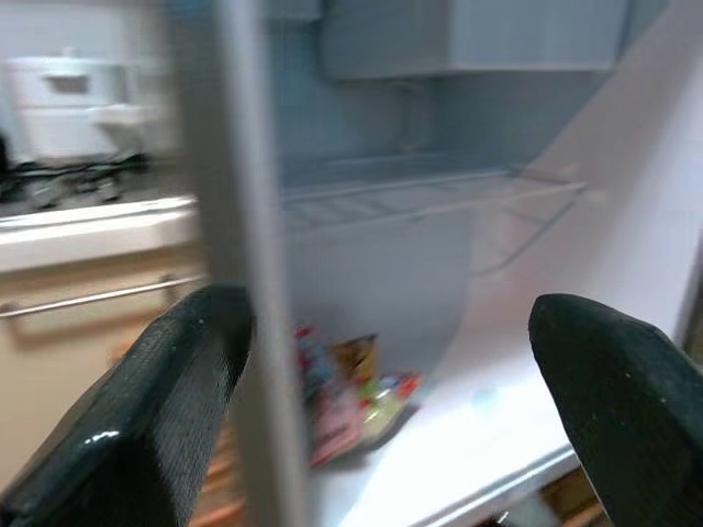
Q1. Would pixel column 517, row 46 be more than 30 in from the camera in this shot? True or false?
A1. False.

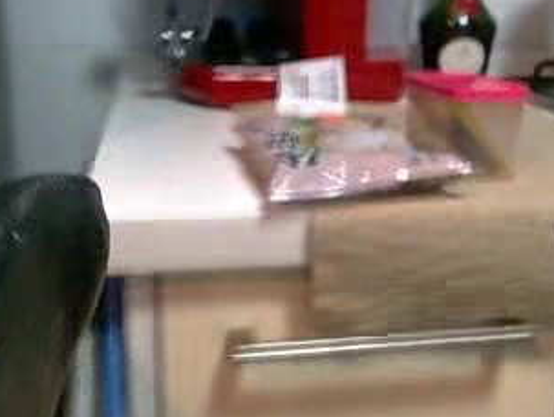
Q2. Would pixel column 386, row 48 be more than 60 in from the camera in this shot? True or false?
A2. False.

